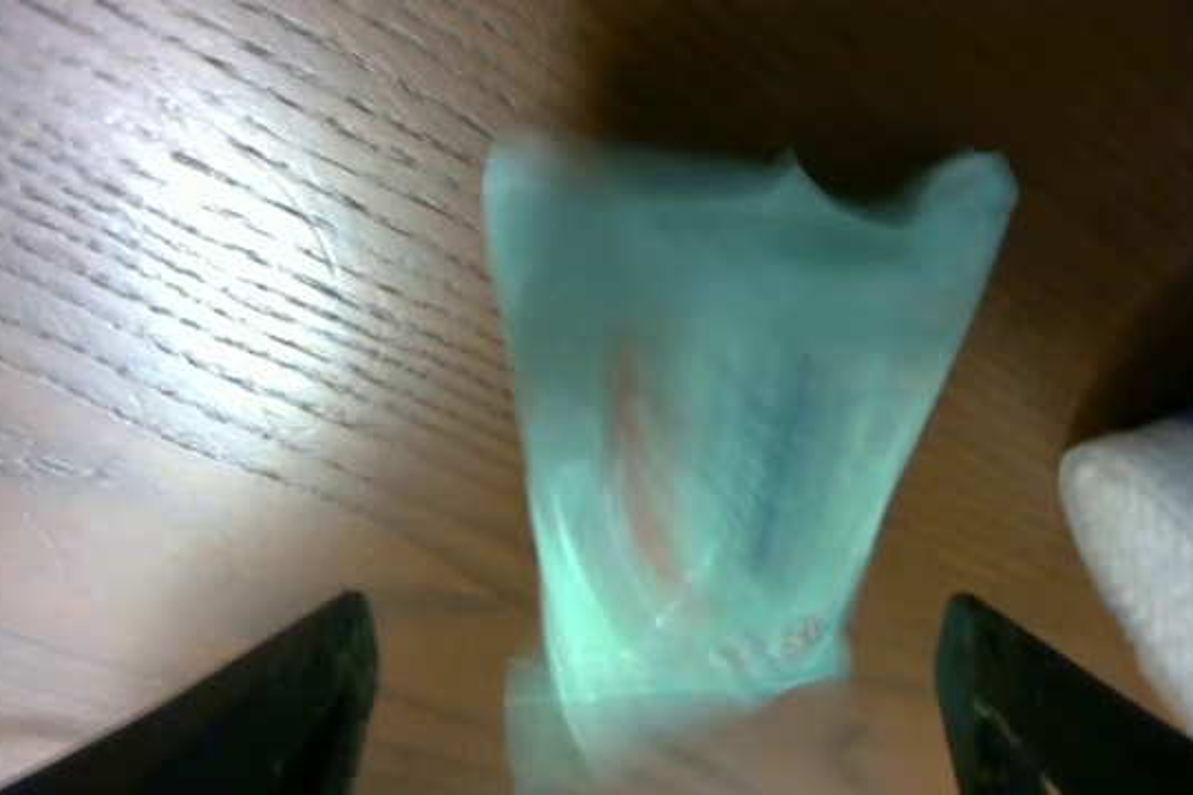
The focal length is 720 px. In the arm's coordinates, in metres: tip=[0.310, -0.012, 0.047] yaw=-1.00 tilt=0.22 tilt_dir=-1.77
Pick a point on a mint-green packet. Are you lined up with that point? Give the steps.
Mint-green packet: at (736, 312)
Where the gripper would land: (604, 408)
Gap right in the image: about 0.024 m
Gap up in the image: about 0.023 m
Image right, in the arm's axes = (cos(yaw), sin(yaw)) = (cos(-1.00), sin(-1.00)) = (0.540, -0.841)
Image up, in the arm's axes = (-sin(yaw), cos(yaw)) = (0.841, 0.540)
Move = gap right * image right + gap up * image up = 0.024 * (0.540, -0.841) + 0.023 * (0.841, 0.540) = (0.032, -0.008) m
Target = tip + move = (0.310, -0.012) + (0.032, -0.008) = (0.342, -0.020) m
Length of the move = sqrt(0.032^2 + (-0.008)^2) = 0.033 m
Lined up (within 0.02 m)? 0.033 >= 0.02, so no
